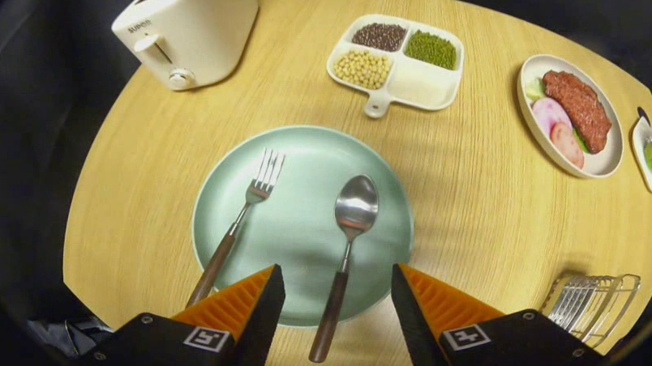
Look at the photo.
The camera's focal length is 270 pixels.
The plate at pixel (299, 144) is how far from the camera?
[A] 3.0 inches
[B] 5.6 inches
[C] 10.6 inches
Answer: [C]
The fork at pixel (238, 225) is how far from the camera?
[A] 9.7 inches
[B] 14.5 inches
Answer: [A]
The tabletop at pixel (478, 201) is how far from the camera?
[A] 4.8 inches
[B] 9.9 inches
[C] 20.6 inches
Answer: [B]
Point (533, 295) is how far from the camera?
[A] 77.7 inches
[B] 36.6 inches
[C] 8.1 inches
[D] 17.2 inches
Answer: [C]
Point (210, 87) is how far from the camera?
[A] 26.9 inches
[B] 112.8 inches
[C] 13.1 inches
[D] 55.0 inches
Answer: [C]
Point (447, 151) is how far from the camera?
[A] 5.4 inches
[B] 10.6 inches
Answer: [B]
